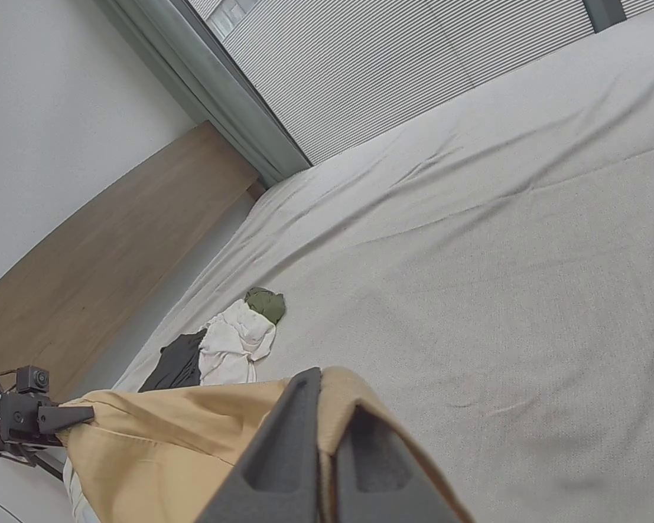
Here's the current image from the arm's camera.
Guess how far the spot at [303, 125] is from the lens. Roughly 1324 mm.
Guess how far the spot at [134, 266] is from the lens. Roughly 989 mm.
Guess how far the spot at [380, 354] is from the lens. Roughly 384 mm.
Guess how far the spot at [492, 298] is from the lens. Roughly 332 mm.
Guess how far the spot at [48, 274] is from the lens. Roughly 776 mm.
